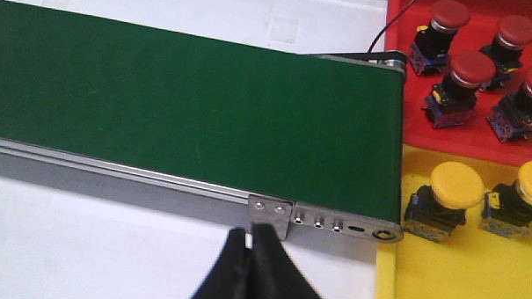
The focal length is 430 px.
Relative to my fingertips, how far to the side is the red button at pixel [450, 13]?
7.5 inches right.
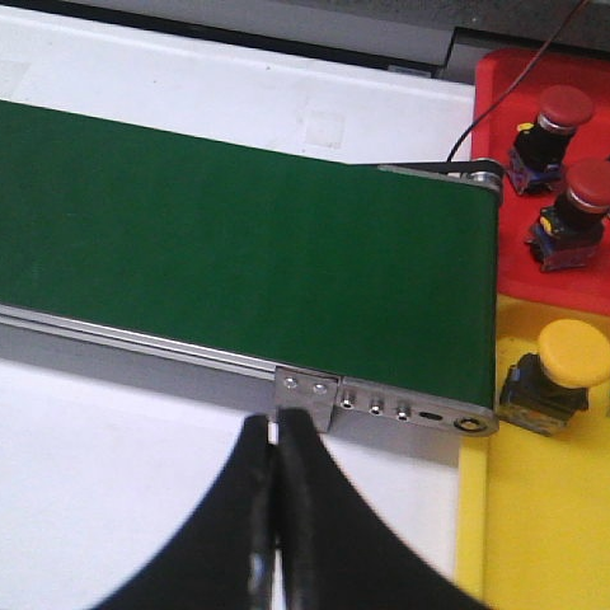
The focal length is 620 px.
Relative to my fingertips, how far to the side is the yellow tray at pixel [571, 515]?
6.3 inches right.
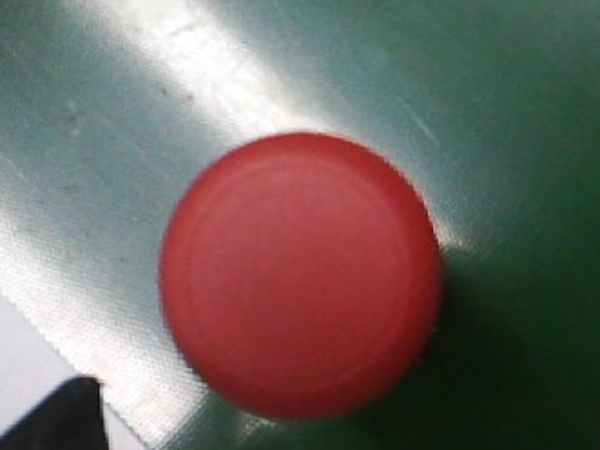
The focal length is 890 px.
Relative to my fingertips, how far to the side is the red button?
0.3 inches left.
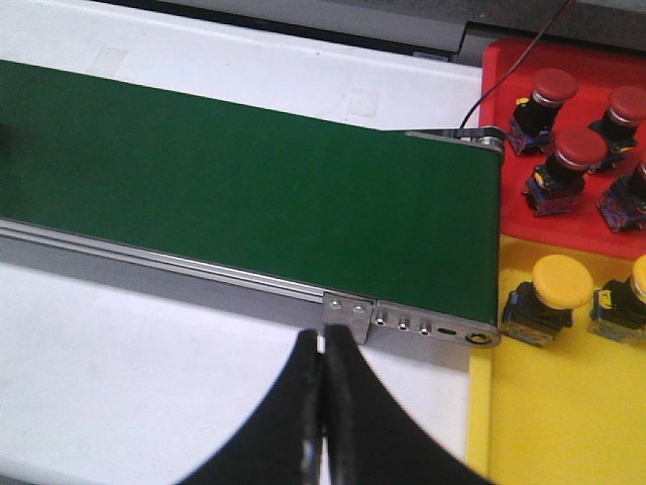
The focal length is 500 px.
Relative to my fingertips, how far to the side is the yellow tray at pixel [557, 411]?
6.3 inches right.
